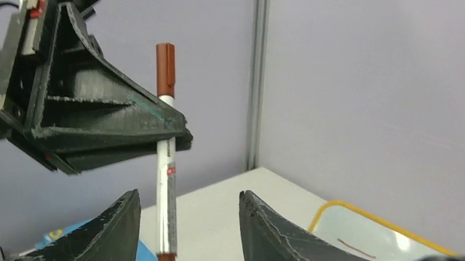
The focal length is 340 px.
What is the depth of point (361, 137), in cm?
75.7
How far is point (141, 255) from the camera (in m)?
0.680
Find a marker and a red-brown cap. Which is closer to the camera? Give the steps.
Marker: at (166, 195), depth ≈ 17.9 cm
Red-brown cap: at (166, 61), depth ≈ 20.5 cm
Comparison: 17.9 < 20.5
Closer: marker
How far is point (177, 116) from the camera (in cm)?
18.8
